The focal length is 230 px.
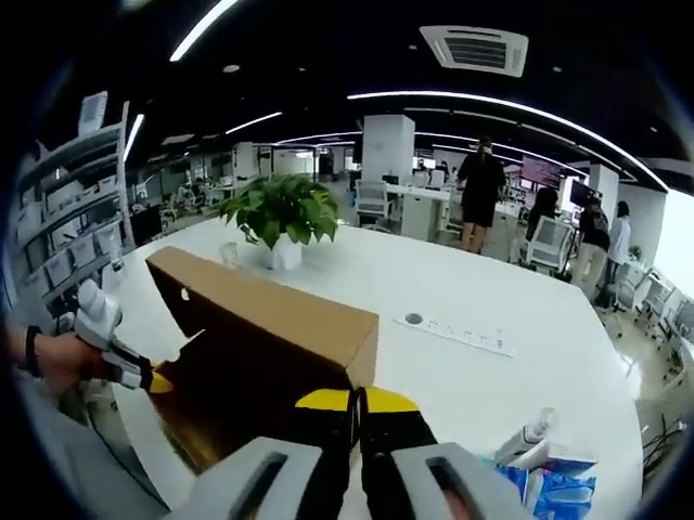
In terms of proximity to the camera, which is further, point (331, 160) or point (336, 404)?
point (331, 160)

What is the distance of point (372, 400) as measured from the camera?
0.10 metres

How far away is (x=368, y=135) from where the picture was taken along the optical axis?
4915 mm

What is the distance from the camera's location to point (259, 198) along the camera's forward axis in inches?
20.91

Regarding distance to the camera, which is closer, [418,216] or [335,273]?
[335,273]

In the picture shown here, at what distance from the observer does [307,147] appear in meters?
5.35

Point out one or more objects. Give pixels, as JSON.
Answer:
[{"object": "shoe box", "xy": [270, 346]}]

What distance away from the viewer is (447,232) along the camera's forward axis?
125.06 inches

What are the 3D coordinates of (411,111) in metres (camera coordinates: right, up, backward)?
(1.326, 4.057, -4.354)

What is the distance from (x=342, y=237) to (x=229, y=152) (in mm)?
6268

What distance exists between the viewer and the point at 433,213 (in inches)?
119.64

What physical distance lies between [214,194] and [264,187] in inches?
206.11

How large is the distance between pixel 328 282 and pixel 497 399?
52.3cm

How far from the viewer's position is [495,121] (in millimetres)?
3713

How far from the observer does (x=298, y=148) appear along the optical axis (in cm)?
535.3

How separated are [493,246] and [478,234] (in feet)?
1.11

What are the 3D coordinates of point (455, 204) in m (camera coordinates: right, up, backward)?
(1.319, 0.985, -2.736)

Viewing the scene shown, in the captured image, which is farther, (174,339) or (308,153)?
(308,153)
